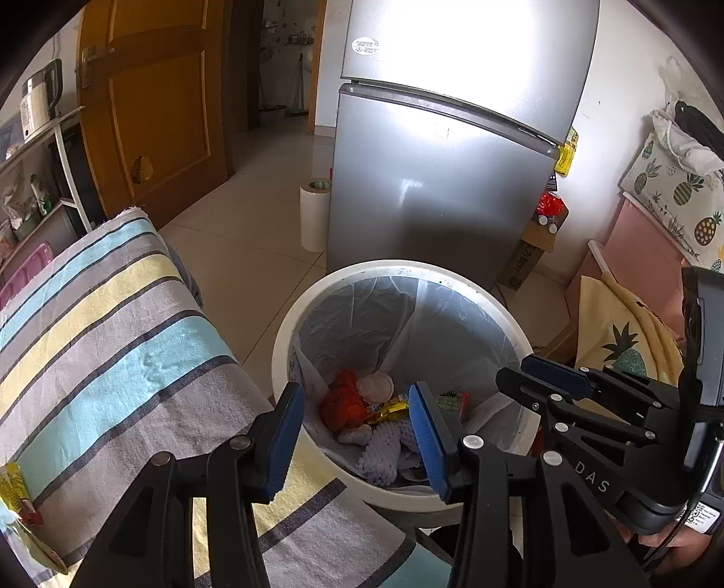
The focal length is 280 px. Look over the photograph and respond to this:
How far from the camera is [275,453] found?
75 mm

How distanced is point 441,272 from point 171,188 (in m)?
1.33

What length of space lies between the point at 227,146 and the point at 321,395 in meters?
1.54

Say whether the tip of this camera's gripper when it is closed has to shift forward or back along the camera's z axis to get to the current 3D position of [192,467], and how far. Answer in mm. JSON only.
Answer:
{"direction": "back", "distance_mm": 65}

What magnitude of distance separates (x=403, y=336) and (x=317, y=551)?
27.6 cm

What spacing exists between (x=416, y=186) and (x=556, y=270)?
95.4 cm

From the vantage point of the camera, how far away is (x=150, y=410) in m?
0.13

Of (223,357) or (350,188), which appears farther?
(350,188)

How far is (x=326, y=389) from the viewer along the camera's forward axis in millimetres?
343

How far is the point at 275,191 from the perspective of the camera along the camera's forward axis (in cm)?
130.9

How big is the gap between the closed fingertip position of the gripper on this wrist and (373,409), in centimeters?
24.0

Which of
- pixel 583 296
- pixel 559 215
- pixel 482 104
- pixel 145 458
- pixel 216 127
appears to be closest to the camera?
pixel 145 458

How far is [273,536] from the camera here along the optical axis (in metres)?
0.10

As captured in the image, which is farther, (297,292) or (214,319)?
(297,292)

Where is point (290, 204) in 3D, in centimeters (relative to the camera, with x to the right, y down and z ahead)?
(-33.0, -54.0, 123.2)

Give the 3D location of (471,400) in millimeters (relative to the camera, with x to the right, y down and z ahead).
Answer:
(133, 99, 299)

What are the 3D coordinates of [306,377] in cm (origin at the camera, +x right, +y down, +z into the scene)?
(-5.4, 6.3, 27.5)

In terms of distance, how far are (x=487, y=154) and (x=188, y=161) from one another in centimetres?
131.1

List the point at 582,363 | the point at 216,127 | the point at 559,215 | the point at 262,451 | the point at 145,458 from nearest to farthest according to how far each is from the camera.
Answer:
the point at 262,451
the point at 145,458
the point at 582,363
the point at 559,215
the point at 216,127

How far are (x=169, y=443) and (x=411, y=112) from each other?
2.002 ft

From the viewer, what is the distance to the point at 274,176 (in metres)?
1.43

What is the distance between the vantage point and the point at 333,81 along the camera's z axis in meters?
1.66

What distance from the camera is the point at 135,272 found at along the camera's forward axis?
7.61 inches

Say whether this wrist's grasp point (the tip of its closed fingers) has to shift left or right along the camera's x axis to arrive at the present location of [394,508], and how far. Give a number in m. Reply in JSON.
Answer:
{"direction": "right", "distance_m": 0.023}

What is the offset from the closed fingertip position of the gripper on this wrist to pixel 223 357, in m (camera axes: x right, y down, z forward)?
(-0.088, -0.008, 0.033)

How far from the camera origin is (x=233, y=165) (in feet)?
5.01

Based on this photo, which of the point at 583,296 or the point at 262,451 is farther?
the point at 583,296
